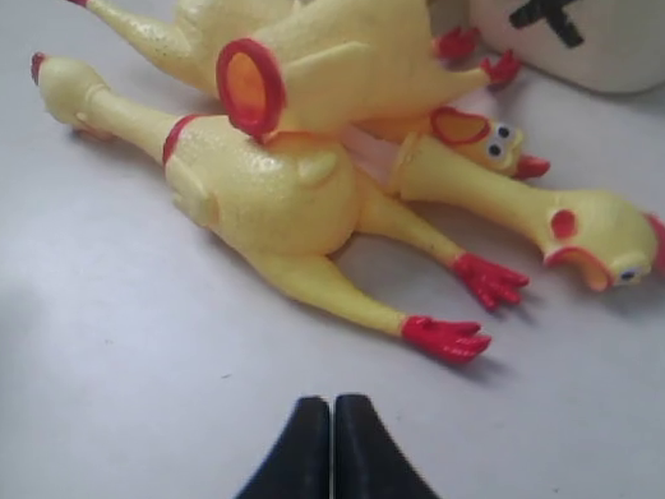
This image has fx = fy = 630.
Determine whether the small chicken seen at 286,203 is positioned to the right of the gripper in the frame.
No.

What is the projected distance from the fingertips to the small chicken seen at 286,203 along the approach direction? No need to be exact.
22 cm.

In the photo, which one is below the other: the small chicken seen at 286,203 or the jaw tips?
The jaw tips.

